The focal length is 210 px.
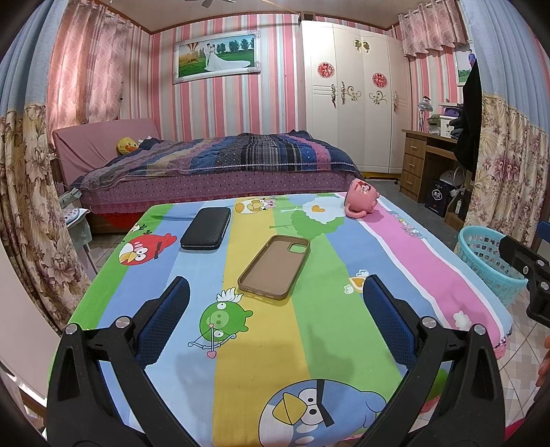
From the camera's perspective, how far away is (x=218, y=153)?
1.260m

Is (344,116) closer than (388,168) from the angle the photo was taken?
Yes

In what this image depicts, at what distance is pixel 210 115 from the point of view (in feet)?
9.132

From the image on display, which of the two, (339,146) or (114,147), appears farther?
(339,146)

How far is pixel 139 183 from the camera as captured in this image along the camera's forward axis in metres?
1.162

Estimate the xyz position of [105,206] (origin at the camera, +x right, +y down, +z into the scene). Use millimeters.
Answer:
(-1249, -87, 1199)

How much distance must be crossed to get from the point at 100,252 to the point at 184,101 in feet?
8.209

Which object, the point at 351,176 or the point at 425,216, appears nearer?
the point at 351,176

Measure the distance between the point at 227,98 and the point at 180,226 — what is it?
288.5 centimetres

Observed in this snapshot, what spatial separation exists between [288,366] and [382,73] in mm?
3146

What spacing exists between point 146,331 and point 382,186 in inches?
104.94

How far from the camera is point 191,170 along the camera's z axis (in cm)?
117.0

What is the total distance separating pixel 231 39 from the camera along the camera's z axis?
2.254 m

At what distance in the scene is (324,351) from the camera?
0.638ft

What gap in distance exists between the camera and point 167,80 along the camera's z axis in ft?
8.021

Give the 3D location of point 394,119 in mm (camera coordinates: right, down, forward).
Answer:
(1621, -1352, 2328)

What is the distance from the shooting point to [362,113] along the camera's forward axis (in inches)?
91.00

